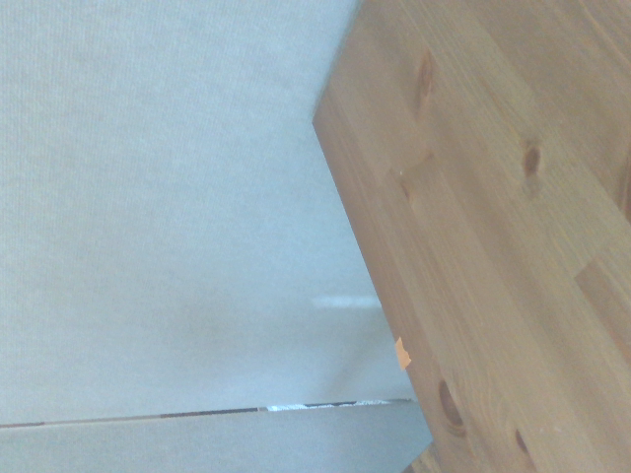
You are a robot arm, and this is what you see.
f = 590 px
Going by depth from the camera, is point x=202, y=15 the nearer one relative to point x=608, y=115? No.
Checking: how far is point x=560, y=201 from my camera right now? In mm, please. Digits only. 362
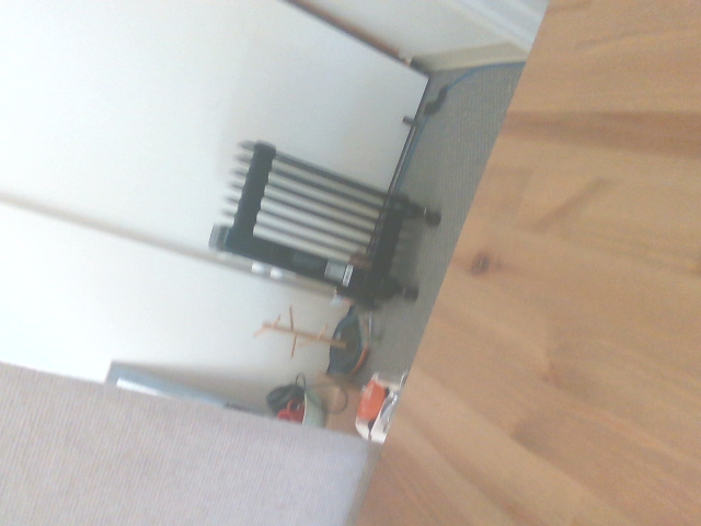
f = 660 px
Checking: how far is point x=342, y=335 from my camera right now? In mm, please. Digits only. 2366
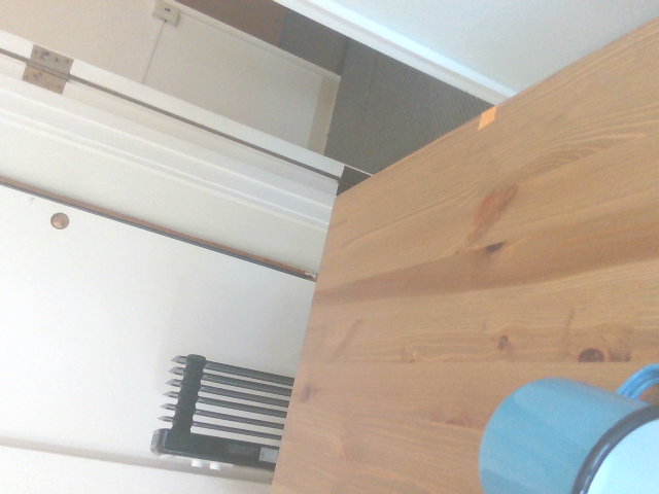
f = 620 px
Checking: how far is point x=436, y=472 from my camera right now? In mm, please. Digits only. 460
